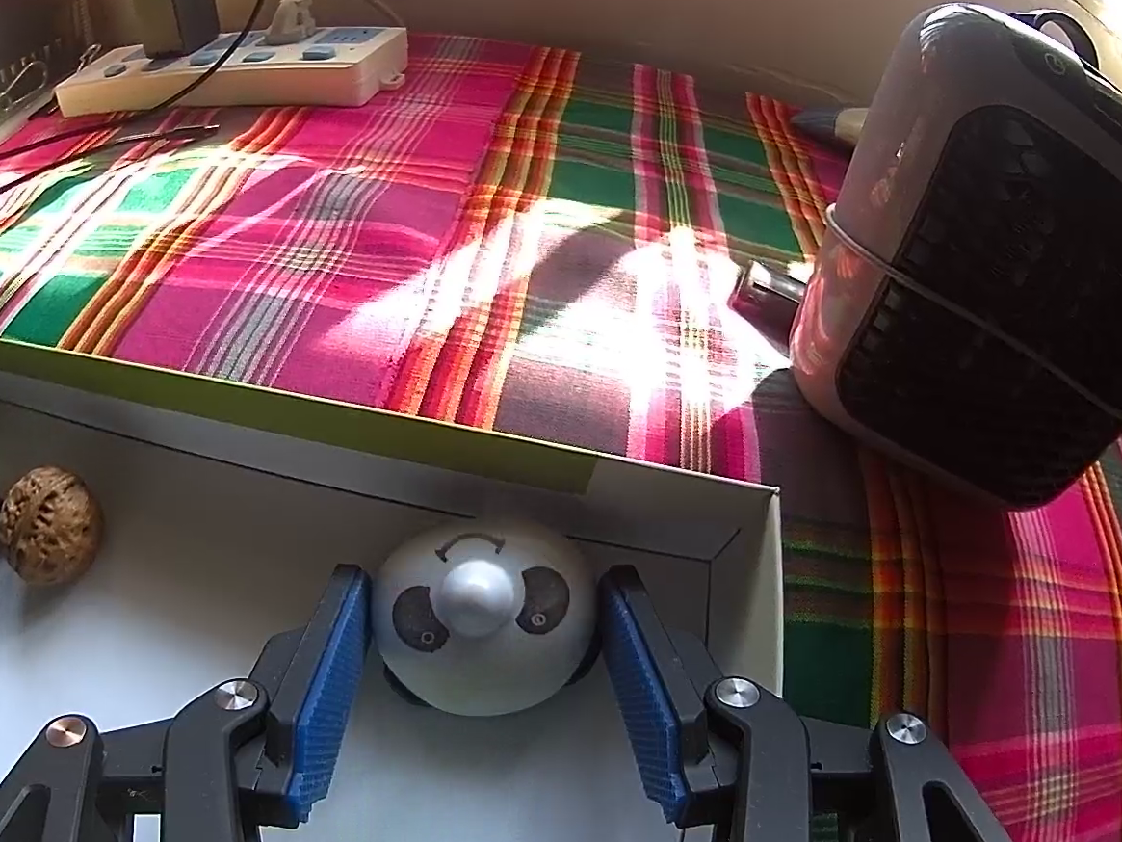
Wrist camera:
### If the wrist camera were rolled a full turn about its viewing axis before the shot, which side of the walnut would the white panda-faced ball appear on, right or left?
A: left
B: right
B

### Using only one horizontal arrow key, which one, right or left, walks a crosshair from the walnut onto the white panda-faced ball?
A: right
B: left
A

